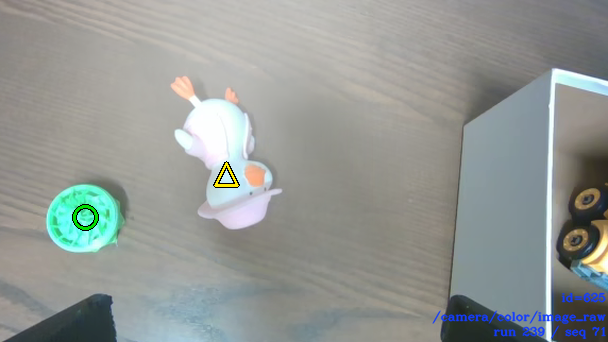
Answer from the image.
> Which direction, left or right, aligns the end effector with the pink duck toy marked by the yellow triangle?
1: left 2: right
1: left
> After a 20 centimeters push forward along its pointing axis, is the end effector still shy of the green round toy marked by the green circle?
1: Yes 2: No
2: No
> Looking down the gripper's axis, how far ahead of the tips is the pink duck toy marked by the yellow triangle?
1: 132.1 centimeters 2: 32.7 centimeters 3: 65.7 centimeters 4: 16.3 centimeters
4: 16.3 centimeters
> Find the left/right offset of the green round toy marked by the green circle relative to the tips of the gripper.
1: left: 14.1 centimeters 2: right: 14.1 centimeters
1: left: 14.1 centimeters
